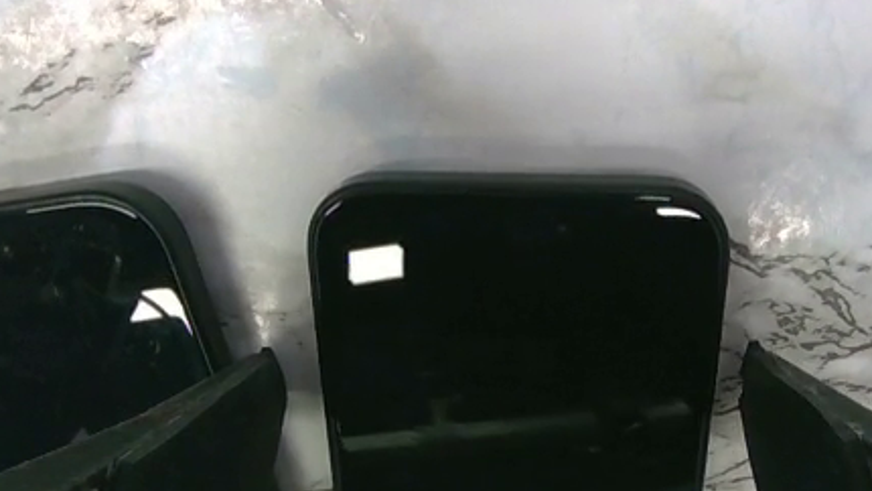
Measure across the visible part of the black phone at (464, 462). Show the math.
Physical size ≈ 7.1 cm
Opposite edges: (333, 462), (704, 462)
Apparent size = 704 - 333 = 371 px
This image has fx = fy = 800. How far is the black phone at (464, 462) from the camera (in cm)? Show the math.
Distance from the camera = focal length × physical size / apparent size = 800 × 7.1 / 371 = 15.3 cm
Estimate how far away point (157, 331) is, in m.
0.140
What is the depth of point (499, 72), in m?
0.133
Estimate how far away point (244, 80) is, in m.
0.133
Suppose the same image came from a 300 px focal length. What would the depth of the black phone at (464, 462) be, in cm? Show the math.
Distance from the camera = focal length × physical size / apparent size = 300 × 7.1 / 371 = 5.7 cm
